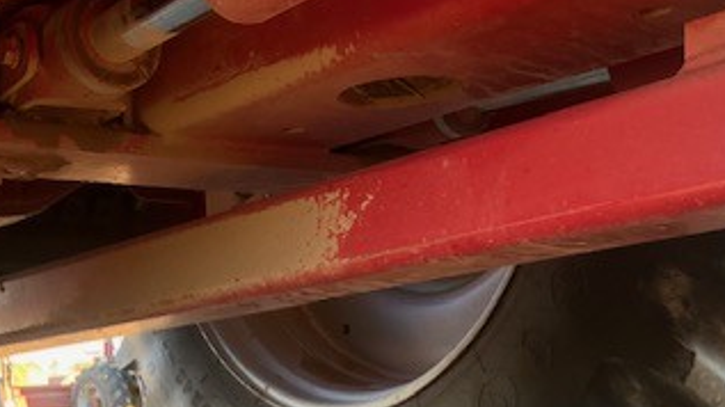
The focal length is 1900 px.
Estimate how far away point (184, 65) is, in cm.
301.2
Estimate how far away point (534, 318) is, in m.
3.676
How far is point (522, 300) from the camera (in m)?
3.695
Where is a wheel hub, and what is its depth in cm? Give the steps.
Position in the image: (357, 346)
Edges: (234, 373), (492, 312)
Apparent size = sqrt((492 - 234)**2 + (373 - 312)**2) = 265 px
Actual size ~ 61.9 cm
Distance = focal length * actual size / apparent size = 1900 * 61.9 / 265 = 443.8 cm
